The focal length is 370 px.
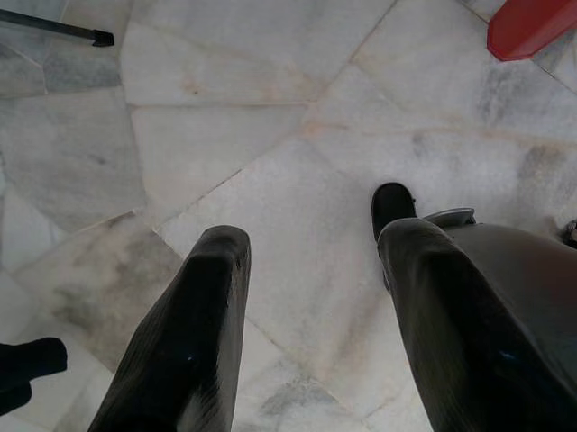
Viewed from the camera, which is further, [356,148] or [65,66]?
[65,66]

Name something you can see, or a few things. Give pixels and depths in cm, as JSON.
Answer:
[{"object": "marble floor", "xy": [271, 135], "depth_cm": 64.7}]

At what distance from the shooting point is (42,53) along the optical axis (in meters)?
0.709

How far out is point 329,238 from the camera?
64.9cm

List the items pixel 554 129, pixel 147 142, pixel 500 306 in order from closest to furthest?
pixel 500 306, pixel 554 129, pixel 147 142

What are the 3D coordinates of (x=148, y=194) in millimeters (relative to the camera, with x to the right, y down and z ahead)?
(-274, -40, 696)

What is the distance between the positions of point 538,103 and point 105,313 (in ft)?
2.872

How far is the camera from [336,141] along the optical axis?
631 millimetres

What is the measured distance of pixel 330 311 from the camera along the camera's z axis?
2.145 feet

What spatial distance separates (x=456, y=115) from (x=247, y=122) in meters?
0.353

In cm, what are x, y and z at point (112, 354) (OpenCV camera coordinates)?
(-37.1, 28.6, 75.0)

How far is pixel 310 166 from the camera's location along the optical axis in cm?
64.2

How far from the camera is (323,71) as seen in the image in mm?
623

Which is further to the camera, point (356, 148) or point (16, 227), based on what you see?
point (16, 227)

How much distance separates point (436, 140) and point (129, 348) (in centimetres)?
62.1

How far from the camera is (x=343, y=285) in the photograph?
2.138ft

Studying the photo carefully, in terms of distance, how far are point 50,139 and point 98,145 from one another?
0.112 meters

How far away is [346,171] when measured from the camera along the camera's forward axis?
63.3 cm
